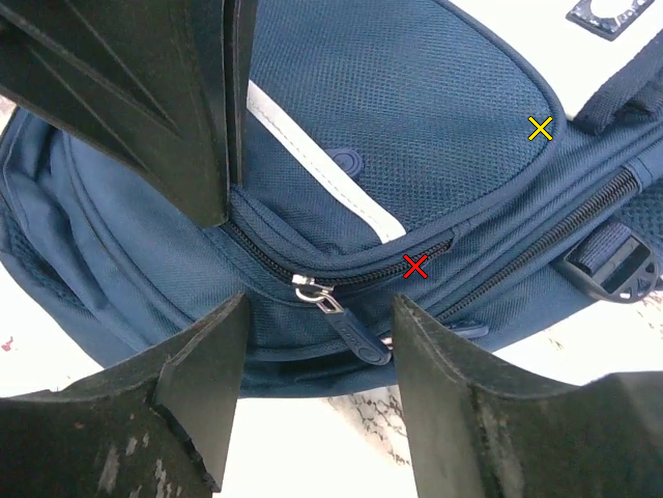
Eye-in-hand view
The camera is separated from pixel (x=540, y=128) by 15 cm.
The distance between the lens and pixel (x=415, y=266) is 14 cm.
